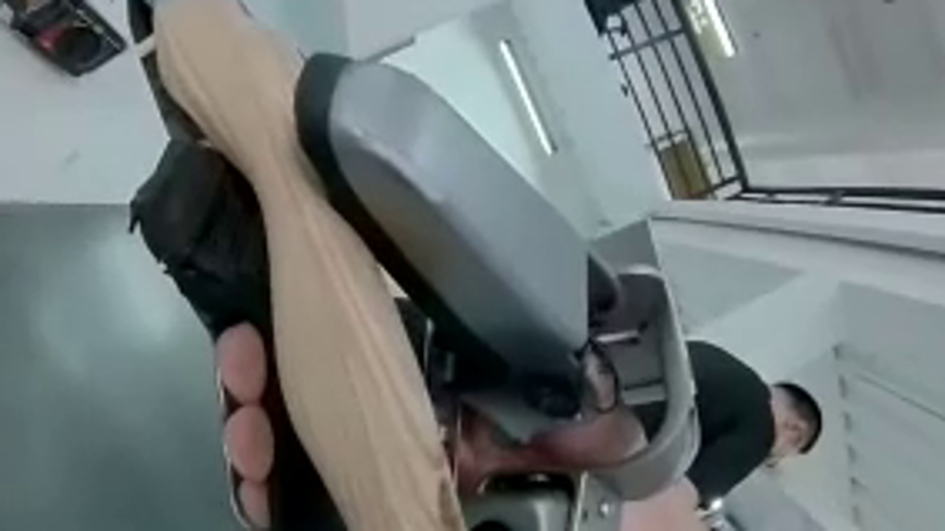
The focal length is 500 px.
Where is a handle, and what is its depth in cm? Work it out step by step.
Position in the image: (348, 379)
Edges: (282, 383), (404, 340)
Size in the image = sqrt((404 - 282)**2 + (383 - 340)**2) = 129 px
Physical size ~ 2.4 cm
Distance = focal length * physical size / size in the image = 500 * 2.4 / 129 = 9.3 cm
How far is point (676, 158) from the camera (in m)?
4.43
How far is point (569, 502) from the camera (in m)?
0.15
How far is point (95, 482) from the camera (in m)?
0.31
